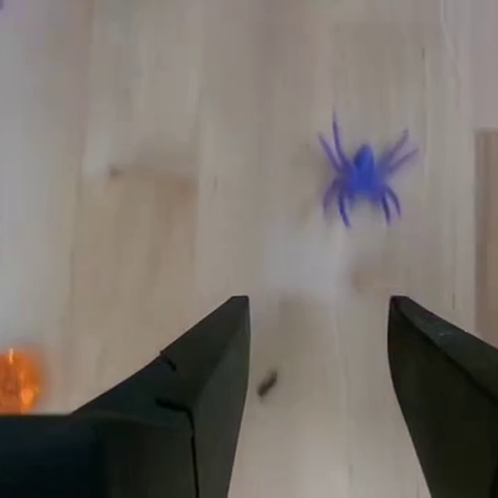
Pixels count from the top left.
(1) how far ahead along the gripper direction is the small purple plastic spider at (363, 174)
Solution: 4.4 centimetres
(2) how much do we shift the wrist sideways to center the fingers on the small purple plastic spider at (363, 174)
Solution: right 1.4 centimetres
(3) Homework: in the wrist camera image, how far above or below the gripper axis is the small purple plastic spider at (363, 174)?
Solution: up 2.8 centimetres
